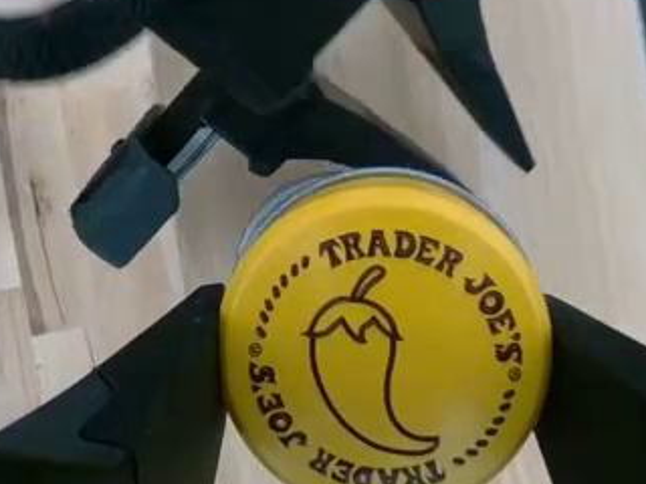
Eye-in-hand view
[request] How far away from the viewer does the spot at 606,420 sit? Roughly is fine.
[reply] roughly 0.08 meters
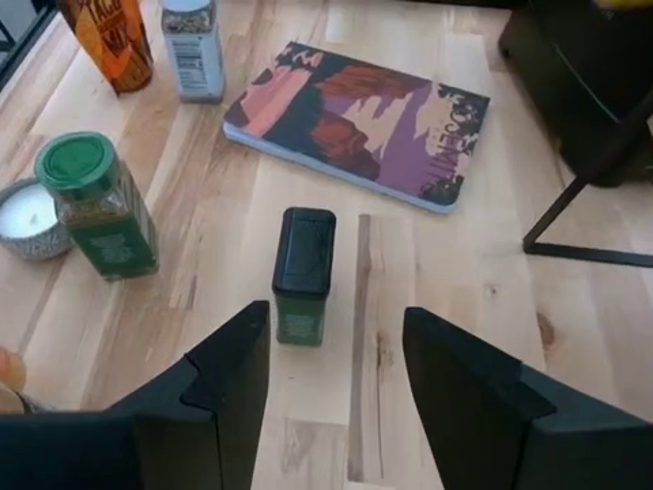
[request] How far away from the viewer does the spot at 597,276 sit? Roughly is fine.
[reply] roughly 0.35 meters
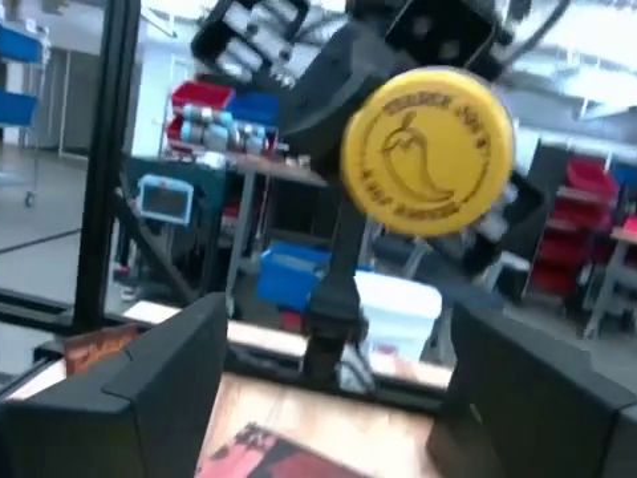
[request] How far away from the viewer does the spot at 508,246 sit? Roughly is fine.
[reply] roughly 0.21 meters
